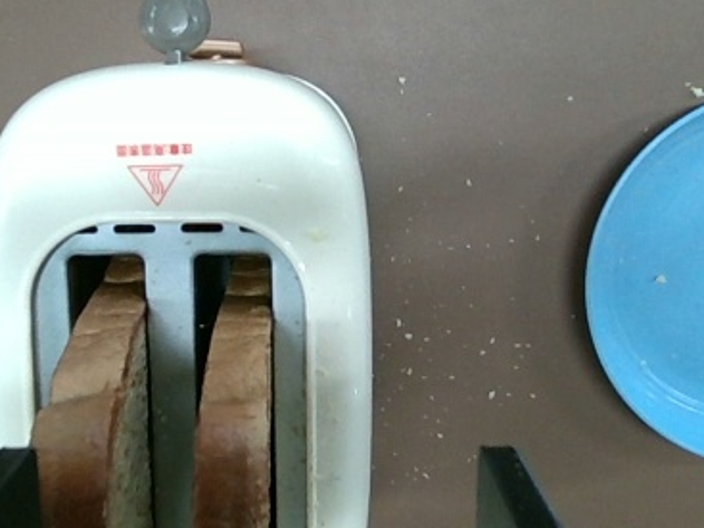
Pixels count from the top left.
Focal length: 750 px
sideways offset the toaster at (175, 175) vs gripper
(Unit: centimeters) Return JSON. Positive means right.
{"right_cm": -3.1}
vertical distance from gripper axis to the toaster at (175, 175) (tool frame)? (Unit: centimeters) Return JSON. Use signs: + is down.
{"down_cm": -5.8}
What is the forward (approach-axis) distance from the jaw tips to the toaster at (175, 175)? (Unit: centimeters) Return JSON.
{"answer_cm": 7.5}
